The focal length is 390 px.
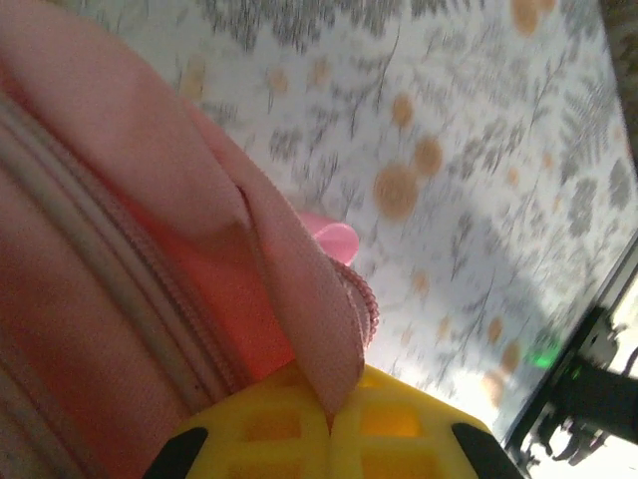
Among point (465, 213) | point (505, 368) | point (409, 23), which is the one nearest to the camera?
point (409, 23)

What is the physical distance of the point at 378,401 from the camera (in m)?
0.07

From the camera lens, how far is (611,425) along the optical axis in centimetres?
34.5

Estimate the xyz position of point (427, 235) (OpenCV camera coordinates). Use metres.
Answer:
(0.076, -0.004, 0.281)

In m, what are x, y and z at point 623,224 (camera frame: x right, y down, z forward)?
(0.360, -0.019, 0.460)

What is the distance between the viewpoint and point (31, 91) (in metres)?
0.11

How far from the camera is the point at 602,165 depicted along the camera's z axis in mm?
423

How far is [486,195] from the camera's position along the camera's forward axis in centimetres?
31.6

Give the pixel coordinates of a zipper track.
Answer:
(115,284)

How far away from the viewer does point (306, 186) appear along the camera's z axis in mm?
225

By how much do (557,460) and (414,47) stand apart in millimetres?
422

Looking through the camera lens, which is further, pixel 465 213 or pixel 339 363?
pixel 465 213

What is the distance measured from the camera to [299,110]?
0.22 metres

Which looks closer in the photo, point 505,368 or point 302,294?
point 302,294

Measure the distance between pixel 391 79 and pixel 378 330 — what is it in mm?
167

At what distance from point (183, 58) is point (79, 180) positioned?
10.5 centimetres

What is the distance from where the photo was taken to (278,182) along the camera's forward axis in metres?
0.22

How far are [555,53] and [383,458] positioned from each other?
1.383ft
